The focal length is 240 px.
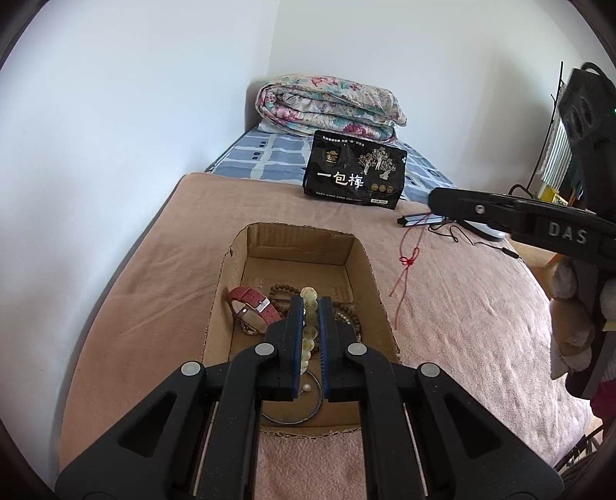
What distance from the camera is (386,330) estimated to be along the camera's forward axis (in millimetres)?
225

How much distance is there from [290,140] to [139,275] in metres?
0.858

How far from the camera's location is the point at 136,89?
24.2cm

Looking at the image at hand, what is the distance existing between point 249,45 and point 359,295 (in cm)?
104.2

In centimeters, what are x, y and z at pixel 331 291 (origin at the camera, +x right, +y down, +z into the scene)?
(3.2, 6.8, 32.6)

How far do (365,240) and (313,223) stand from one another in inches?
4.14

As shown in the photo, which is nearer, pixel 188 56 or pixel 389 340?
pixel 389 340

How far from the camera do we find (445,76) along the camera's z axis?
1.174m

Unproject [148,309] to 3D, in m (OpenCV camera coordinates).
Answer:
(-0.207, 0.086, 0.247)

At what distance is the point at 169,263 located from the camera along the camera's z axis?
31.4 centimetres

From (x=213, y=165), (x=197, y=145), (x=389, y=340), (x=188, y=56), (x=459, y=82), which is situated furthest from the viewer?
(x=459, y=82)

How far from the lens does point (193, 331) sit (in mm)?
242

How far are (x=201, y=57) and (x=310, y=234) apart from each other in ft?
1.723

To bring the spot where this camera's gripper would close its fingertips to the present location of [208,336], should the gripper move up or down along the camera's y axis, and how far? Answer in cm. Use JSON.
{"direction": "down", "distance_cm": 4.9}

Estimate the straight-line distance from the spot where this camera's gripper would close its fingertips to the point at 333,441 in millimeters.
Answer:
171

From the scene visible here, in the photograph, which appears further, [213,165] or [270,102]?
[270,102]

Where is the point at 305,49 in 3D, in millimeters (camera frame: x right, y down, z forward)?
(-19, -1219, 1125)

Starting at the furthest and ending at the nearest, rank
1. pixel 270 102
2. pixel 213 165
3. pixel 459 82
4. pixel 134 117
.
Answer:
pixel 459 82
pixel 270 102
pixel 213 165
pixel 134 117

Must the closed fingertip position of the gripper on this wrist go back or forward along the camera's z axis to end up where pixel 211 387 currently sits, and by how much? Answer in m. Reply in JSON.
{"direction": "back", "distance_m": 0.068}

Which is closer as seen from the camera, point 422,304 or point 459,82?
point 422,304

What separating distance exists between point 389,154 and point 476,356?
1.507ft

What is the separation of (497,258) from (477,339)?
327 mm

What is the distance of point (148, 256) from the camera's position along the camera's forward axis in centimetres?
31.4

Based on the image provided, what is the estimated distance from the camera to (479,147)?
1.488 meters

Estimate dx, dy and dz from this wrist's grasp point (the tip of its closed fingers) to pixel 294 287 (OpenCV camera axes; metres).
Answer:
(-0.019, 0.027, 0.191)

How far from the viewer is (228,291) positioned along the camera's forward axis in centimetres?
25.7

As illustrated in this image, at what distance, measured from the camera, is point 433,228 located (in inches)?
21.11
